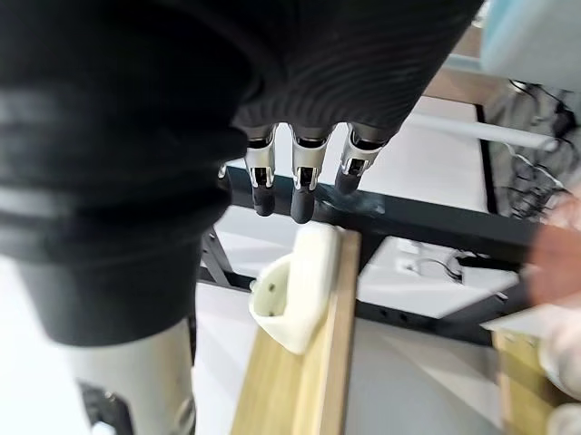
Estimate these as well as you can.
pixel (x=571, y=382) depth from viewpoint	28.4 centimetres
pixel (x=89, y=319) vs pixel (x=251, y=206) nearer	Pixel (x=89, y=319)
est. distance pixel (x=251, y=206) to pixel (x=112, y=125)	21.0 centimetres
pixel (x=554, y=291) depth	23.5 centimetres
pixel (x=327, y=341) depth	22.5 centimetres
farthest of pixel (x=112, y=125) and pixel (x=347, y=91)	Pixel (x=347, y=91)
